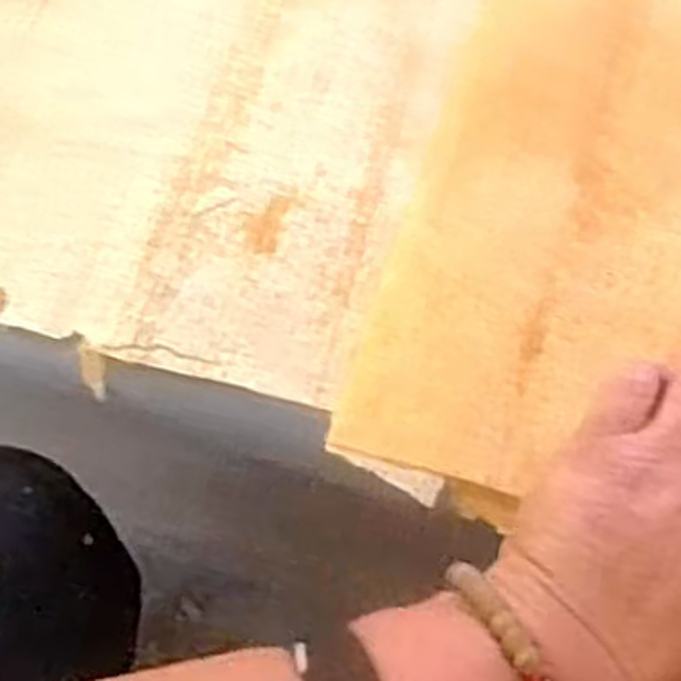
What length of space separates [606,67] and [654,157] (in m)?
0.047

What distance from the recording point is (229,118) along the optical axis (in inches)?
18.32

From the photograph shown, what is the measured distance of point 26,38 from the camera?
483 mm

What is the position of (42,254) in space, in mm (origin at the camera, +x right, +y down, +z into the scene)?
(-126, -37, 446)

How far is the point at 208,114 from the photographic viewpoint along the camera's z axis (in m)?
0.466

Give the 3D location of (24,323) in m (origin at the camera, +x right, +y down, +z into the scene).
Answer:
(-0.129, -0.008, 0.437)

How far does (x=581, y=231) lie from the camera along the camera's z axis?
43.0 centimetres

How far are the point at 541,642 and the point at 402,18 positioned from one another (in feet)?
0.943

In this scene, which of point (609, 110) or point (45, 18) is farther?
point (45, 18)

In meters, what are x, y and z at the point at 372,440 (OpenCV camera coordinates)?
(0.013, 0.037, 0.407)

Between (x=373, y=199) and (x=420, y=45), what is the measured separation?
84mm

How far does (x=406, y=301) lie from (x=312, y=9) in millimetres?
162

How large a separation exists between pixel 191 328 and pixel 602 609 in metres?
0.192

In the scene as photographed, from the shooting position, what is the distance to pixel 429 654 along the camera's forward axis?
0.330m

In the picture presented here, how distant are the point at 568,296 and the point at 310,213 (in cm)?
11.5

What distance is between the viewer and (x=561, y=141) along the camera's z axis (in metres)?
0.442

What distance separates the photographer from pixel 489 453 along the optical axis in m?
0.400

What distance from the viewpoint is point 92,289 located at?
44.0 cm

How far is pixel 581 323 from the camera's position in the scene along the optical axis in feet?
1.366
